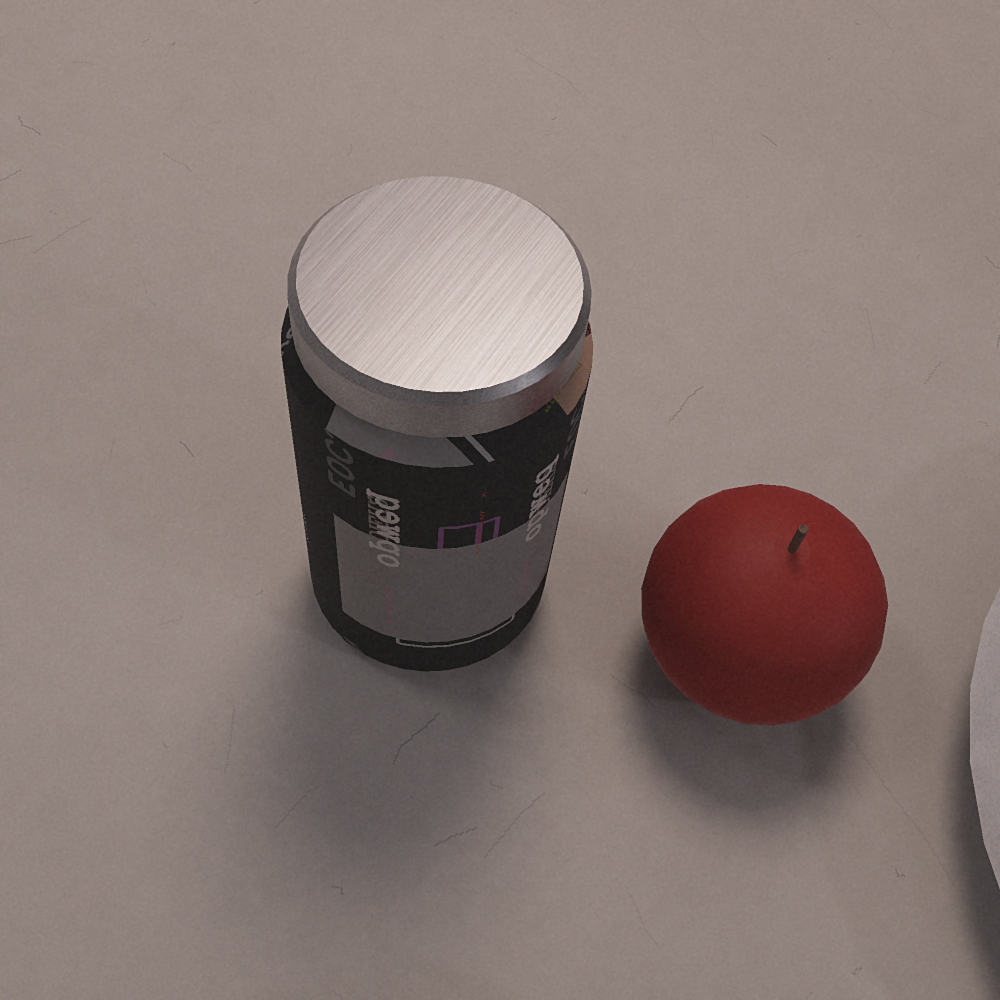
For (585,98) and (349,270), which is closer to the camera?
(349,270)

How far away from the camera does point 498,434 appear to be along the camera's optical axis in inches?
10.02

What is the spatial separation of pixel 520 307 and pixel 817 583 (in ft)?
0.364

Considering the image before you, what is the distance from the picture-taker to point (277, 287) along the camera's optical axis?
0.423 metres

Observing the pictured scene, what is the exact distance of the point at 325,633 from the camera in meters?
0.353

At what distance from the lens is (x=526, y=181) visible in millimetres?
460

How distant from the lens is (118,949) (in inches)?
11.91

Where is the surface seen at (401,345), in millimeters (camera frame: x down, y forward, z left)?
(-32, 244, 20)

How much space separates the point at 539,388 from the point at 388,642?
4.35 inches

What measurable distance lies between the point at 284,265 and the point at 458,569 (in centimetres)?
18.2

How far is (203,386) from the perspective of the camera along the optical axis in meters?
0.397

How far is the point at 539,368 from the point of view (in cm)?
24.4

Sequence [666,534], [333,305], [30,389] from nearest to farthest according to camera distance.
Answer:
1. [333,305]
2. [666,534]
3. [30,389]

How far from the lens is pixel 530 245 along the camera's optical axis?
26.2 cm

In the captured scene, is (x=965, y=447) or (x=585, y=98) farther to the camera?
(x=585, y=98)

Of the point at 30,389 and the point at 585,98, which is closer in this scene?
the point at 30,389

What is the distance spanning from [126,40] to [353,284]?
300 mm

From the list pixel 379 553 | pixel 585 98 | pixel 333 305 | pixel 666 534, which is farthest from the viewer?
pixel 585 98

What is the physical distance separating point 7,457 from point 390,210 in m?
0.180

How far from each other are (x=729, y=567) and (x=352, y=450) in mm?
107

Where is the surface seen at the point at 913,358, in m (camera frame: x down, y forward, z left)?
(-0.050, 0.426, -0.147)

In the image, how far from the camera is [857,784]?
1.114 ft

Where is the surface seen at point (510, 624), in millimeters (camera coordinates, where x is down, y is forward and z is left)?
(35, 336, -3)
